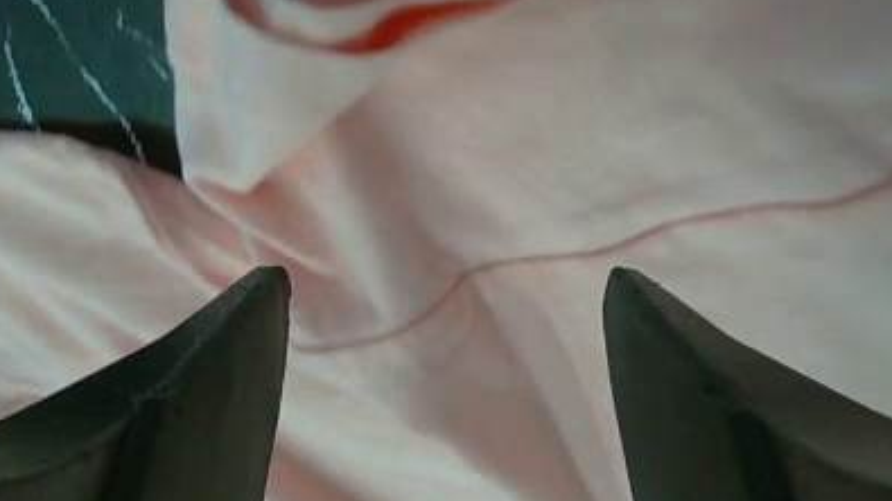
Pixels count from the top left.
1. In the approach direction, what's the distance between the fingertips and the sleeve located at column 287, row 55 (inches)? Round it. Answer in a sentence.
Depth-wise, along the approach, the sleeve located at column 287, row 55 lies in front of the fingers by 2 inches.
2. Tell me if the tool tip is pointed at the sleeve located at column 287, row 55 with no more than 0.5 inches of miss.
No
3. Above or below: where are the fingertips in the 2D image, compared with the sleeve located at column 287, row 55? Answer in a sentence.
In the 2D image, the fingertips are below the sleeve located at column 287, row 55.
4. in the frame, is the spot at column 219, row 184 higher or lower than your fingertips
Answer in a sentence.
In the frame, the spot at column 219, row 184 appears higher than the fingertips.
